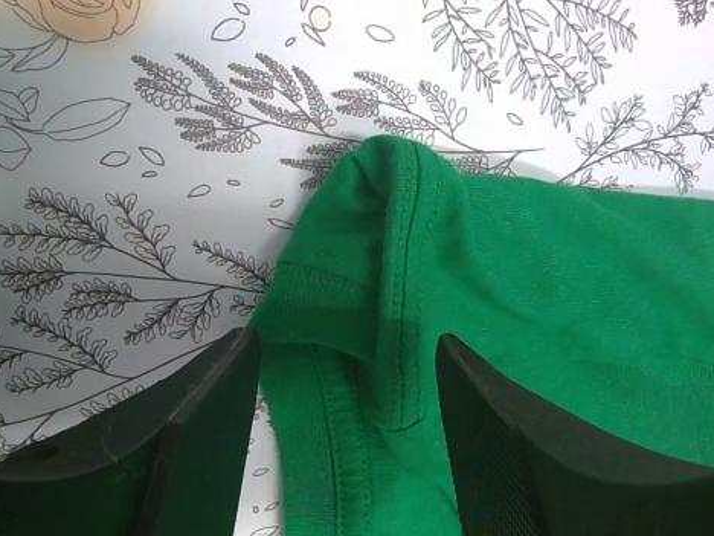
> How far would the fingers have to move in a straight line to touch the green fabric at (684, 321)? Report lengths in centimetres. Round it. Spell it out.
Twelve centimetres
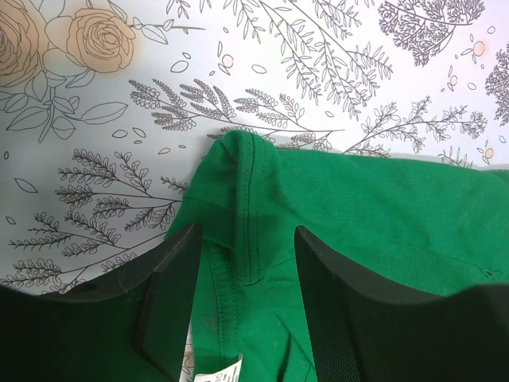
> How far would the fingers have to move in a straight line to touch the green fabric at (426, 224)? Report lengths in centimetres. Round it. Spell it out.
Thirteen centimetres
